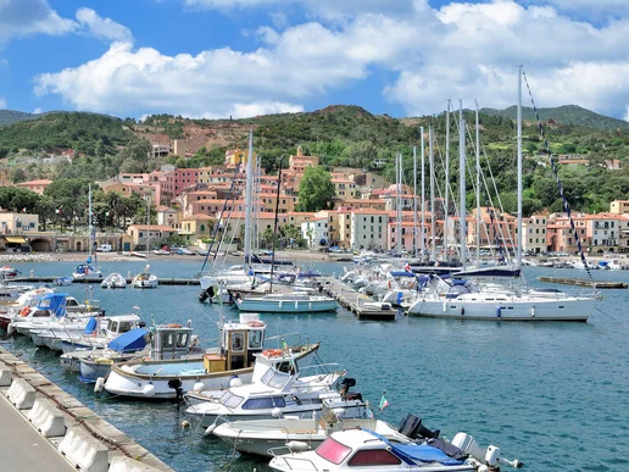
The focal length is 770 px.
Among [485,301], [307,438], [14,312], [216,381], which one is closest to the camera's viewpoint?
[307,438]

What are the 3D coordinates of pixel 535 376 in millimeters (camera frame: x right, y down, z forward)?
(8752, 5548, 30504)

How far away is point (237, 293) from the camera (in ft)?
165

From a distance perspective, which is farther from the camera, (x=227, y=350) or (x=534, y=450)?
(x=227, y=350)

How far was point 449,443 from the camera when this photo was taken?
57.7ft

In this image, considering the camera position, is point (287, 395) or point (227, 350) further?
point (227, 350)

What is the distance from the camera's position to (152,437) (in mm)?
20649

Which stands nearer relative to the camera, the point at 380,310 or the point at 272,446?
the point at 272,446

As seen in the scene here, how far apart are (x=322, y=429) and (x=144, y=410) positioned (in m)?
7.23

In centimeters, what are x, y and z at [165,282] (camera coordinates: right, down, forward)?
(-1360, 422, 6977)

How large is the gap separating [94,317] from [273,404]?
1691 cm

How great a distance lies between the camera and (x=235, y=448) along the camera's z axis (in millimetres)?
18586

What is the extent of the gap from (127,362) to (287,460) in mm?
10584

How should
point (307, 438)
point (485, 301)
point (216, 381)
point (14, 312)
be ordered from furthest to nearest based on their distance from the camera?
point (485, 301) > point (14, 312) > point (216, 381) > point (307, 438)

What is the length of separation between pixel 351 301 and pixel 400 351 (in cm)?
1793

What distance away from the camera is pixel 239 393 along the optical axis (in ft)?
66.4

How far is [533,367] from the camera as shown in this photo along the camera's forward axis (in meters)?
32.3

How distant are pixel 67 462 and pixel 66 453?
42 centimetres

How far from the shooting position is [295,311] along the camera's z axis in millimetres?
48207

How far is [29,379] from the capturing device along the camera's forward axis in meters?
21.4

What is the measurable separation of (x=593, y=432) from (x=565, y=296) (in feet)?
83.9

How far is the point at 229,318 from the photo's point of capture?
45440 mm

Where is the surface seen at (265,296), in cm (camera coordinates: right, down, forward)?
(-314, 388, 4878)
